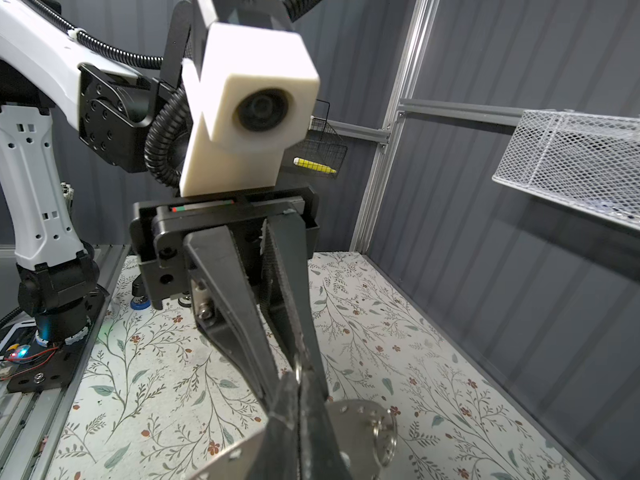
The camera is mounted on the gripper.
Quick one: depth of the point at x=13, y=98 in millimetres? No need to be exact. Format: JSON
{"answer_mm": 284}
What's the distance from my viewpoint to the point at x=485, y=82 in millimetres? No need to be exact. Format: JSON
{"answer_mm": 610}
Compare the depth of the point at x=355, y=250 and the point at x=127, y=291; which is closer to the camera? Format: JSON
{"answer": "point at x=127, y=291"}
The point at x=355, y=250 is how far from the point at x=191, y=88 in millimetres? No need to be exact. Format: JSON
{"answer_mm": 933}
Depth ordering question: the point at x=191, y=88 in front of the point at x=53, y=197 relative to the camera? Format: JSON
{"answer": true}
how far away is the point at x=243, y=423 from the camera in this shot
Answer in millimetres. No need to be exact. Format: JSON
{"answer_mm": 385}
